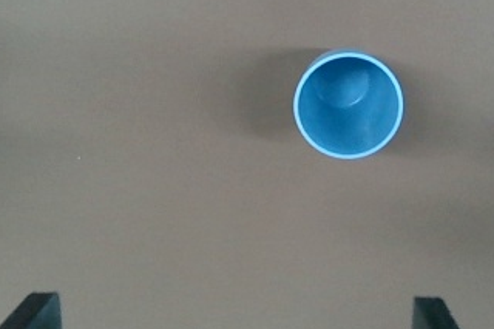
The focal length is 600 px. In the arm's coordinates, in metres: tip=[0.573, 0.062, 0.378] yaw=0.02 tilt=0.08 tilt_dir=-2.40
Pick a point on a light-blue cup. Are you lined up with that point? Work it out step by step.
Light-blue cup: pixel (348, 105)
Going straight down, the gripper lands at: (291, 87)
Error right in the image ≈ 0.050 m
Error up in the image ≈ -0.016 m
Image right, in the arm's axes = (cos(yaw), sin(yaw)) = (cos(0.02), sin(0.02)) = (1.000, 0.020)
Image up, in the arm's axes = (-sin(yaw), cos(yaw)) = (-0.020, 1.000)
Move = error right × image right + error up × image up = 0.050 × (1.000, 0.020) + (-0.016) × (-0.020, 1.000) = (0.050, -0.015) m
Goal = tip + move = (0.573, 0.062) + (0.050, -0.015) = (0.623, 0.047) m
Distance to move = √(0.050² + (-0.015)²) = 0.052 m
Lined up (within 0.02 m)? 0.052 ≥ 0.02, so no
